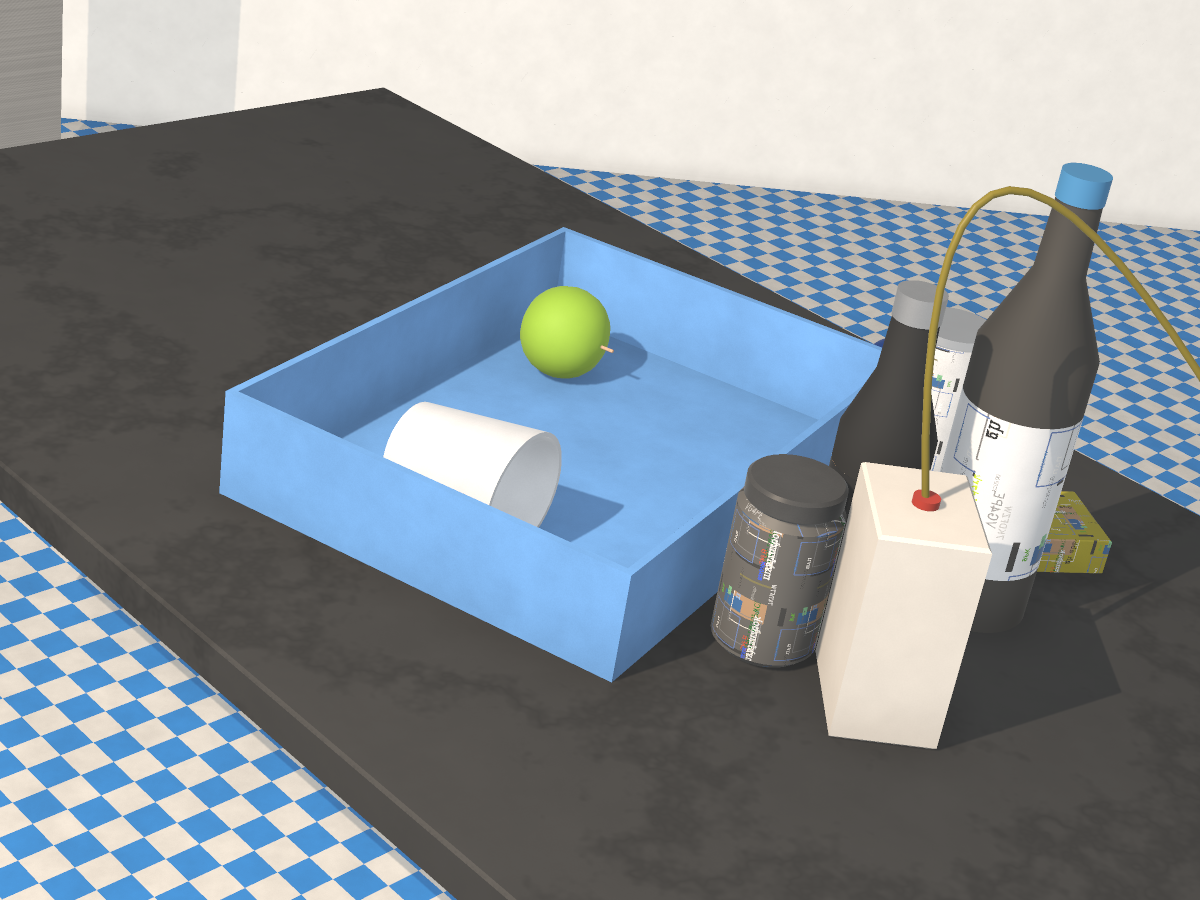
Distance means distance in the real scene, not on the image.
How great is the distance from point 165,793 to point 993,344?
1322 millimetres

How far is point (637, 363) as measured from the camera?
152.5 centimetres

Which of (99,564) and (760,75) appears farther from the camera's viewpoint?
(760,75)

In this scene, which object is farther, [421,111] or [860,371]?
[421,111]

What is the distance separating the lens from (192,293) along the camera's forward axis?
152.4 centimetres

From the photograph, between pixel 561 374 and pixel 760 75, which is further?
pixel 760 75

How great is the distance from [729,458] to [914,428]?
0.884 feet

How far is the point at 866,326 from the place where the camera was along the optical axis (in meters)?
3.598

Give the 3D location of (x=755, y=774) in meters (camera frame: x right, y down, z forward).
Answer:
(0.087, 0.181, 1.101)

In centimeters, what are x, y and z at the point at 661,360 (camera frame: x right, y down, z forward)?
(4.8, -7.0, 153.6)

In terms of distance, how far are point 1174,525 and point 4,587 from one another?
1.590 metres

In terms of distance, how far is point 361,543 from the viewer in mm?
1225

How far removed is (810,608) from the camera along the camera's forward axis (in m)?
1.174

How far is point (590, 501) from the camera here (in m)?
1.330

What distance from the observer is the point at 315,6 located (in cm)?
385.1

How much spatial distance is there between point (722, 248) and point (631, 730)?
276.5 centimetres

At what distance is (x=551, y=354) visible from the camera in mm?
1446
